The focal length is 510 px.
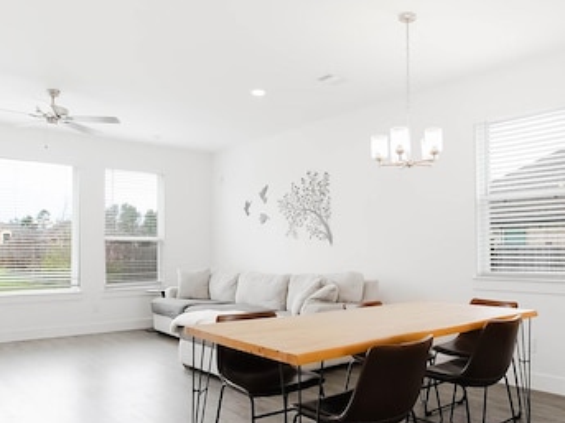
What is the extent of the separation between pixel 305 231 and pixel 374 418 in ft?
15.2

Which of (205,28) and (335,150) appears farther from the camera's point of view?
(335,150)

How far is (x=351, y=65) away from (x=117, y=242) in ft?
16.1

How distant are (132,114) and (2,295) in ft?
9.66

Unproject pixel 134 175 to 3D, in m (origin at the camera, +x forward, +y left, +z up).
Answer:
(8.21, 2.23, 0.54)

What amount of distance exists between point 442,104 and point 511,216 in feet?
4.36

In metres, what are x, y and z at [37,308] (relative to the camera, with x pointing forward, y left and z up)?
(7.20, 3.25, -1.32)

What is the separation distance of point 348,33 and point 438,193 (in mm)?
1870

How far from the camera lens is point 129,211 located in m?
8.12

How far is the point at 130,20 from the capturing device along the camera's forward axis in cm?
383

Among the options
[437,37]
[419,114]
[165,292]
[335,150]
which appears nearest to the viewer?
[437,37]

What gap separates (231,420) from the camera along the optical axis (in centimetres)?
365

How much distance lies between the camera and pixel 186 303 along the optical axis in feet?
22.7

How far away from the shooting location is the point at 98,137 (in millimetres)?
7745

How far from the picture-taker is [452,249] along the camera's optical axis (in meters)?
4.78

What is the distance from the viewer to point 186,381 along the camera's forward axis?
4.83 m

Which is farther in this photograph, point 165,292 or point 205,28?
point 165,292

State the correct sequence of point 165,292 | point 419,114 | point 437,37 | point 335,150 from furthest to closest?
point 165,292 > point 335,150 > point 419,114 > point 437,37

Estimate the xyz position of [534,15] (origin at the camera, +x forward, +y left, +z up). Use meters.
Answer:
(3.47, -1.76, 1.37)

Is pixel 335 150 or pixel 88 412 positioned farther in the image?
pixel 335 150

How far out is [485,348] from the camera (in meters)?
2.68

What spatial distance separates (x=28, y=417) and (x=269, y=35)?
3.34 meters

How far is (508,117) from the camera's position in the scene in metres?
4.41
